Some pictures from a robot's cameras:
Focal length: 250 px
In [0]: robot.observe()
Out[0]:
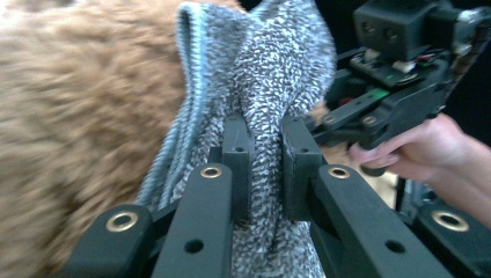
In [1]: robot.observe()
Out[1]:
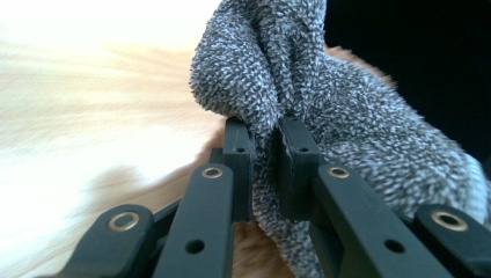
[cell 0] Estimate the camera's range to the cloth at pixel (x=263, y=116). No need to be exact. 10cm
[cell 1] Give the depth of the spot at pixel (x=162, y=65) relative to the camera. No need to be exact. 22cm
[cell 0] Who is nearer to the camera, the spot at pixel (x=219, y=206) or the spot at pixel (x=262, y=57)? the spot at pixel (x=219, y=206)
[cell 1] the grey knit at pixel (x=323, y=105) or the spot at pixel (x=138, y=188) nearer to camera the grey knit at pixel (x=323, y=105)
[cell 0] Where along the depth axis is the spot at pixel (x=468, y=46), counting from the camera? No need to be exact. 14cm
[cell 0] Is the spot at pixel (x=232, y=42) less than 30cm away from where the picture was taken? yes
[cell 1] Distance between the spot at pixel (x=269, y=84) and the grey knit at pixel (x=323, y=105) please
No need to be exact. 4cm
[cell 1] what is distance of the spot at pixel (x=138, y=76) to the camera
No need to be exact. 20cm
